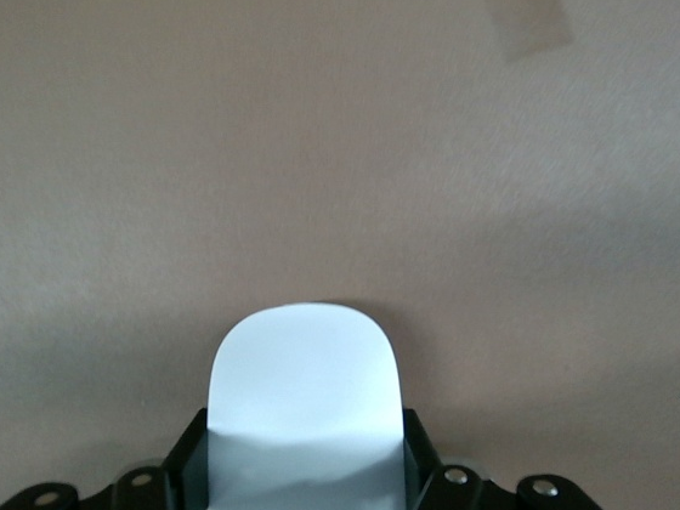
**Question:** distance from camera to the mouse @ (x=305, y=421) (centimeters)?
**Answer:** 14.4 cm.

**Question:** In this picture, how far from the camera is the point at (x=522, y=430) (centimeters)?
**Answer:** 15.1 cm.

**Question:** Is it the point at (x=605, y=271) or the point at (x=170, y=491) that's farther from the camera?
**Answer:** The point at (x=605, y=271).

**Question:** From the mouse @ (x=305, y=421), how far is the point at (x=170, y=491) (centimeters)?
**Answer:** 4.4 cm.

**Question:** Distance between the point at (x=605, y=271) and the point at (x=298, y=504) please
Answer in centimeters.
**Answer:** 11.9 cm.

